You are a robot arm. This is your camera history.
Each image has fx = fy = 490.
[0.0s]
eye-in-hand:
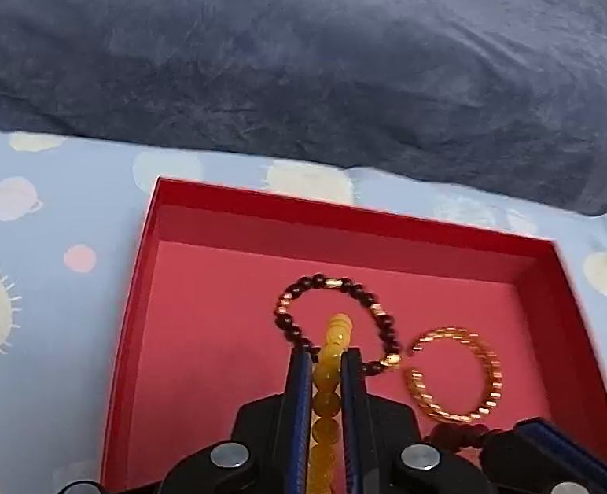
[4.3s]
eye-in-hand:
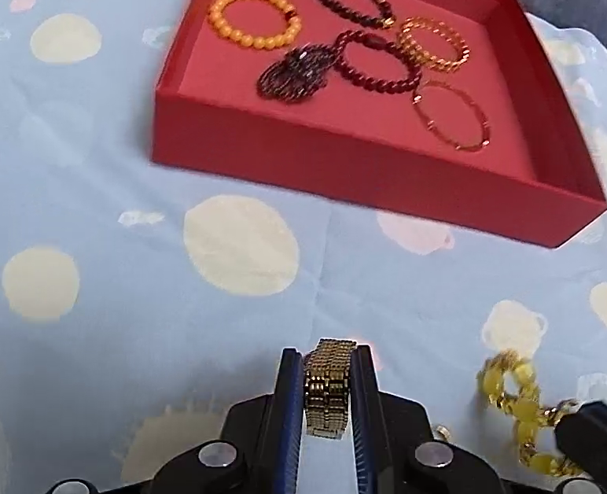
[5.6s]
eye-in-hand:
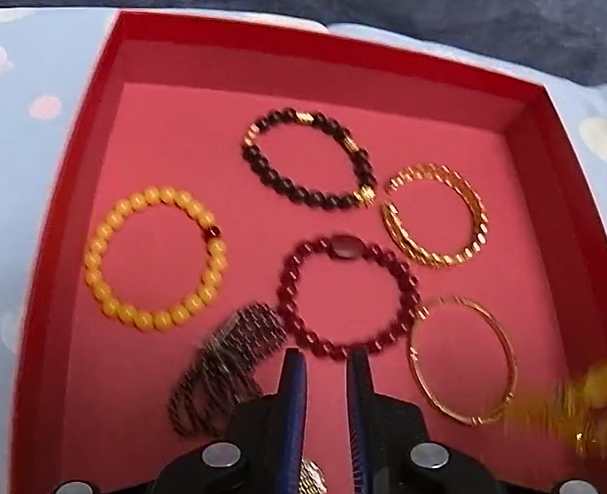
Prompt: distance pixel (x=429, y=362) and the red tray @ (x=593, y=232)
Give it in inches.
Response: 4.1 inches

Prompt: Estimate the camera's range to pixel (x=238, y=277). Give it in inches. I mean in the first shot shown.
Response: 10.3 inches

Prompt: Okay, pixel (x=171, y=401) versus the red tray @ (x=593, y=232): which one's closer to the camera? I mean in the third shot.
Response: pixel (x=171, y=401)

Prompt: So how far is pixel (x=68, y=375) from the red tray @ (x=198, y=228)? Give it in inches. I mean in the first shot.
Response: 4.1 inches

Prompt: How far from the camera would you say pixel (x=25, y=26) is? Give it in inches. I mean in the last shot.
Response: 10.0 inches

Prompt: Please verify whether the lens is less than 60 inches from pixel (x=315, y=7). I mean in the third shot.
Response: yep

